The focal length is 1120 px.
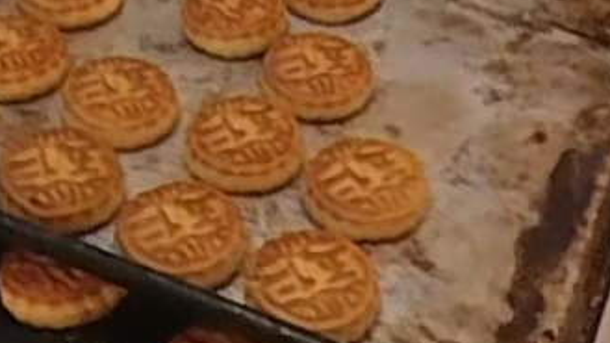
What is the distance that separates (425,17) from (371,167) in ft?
0.632

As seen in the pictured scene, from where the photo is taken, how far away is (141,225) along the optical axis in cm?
65.7

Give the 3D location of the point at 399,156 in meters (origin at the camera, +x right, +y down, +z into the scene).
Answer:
(0.060, -0.009, 0.709)

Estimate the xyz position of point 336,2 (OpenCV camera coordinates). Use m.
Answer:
(0.024, -0.126, 0.833)

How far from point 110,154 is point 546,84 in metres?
0.315

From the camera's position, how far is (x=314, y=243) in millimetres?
650

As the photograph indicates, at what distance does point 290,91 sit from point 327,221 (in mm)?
113

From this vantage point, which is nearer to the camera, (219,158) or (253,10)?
(219,158)

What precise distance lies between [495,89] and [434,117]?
2.18 inches

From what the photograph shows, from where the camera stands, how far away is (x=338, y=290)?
0.634 meters

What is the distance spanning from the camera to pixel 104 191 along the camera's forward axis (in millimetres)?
686

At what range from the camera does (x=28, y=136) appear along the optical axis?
0.720 metres

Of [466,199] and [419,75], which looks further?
[419,75]

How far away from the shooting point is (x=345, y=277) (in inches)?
25.11

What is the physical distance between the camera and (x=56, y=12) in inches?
32.44

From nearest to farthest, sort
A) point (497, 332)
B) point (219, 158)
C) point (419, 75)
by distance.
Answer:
point (497, 332)
point (219, 158)
point (419, 75)

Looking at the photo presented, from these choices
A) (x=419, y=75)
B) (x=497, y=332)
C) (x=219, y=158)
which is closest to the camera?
(x=497, y=332)

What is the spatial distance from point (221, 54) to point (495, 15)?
21.3 centimetres

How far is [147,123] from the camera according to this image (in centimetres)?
74.0

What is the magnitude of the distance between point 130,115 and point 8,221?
135 mm

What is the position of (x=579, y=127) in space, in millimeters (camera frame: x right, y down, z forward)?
(191, -31, 776)

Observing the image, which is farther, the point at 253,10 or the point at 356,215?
the point at 253,10

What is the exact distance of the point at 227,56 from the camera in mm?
810
